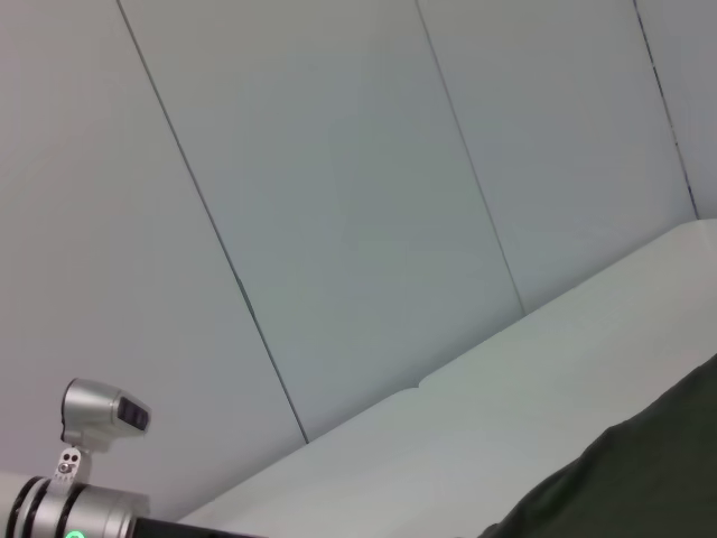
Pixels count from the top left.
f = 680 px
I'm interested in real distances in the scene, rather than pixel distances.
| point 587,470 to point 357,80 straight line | 22.4 in. |
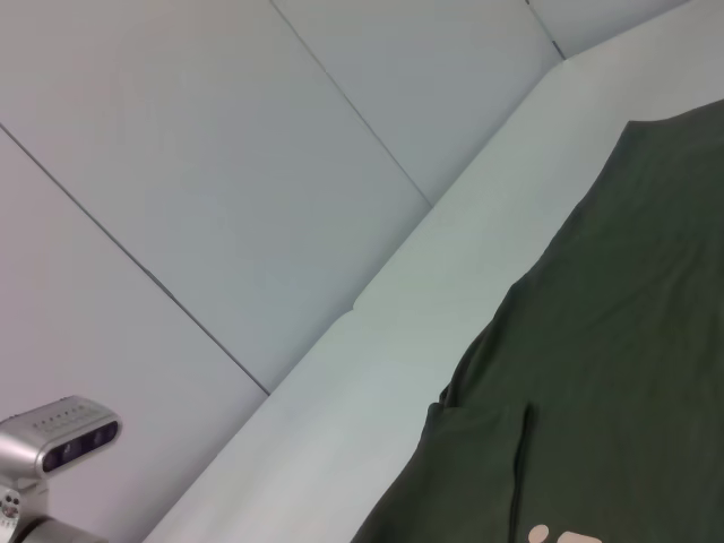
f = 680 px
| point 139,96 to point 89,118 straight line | 2.6 in. |
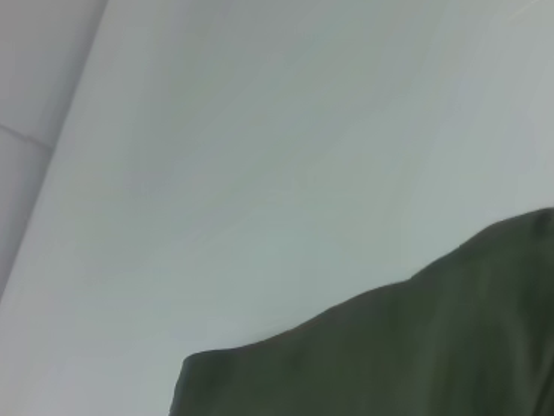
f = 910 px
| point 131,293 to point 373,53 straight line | 9.4 in. |
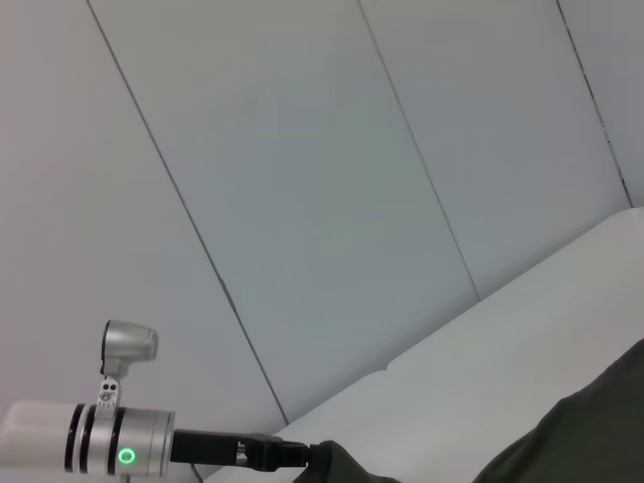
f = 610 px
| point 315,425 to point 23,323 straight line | 15.2 in. |
